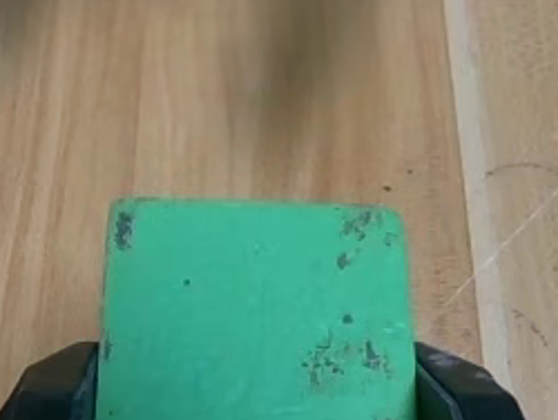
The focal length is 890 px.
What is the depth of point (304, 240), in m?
0.12
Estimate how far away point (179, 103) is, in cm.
22.4
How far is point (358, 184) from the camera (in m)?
0.21
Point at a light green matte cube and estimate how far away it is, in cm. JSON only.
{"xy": [257, 412], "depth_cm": 10.6}
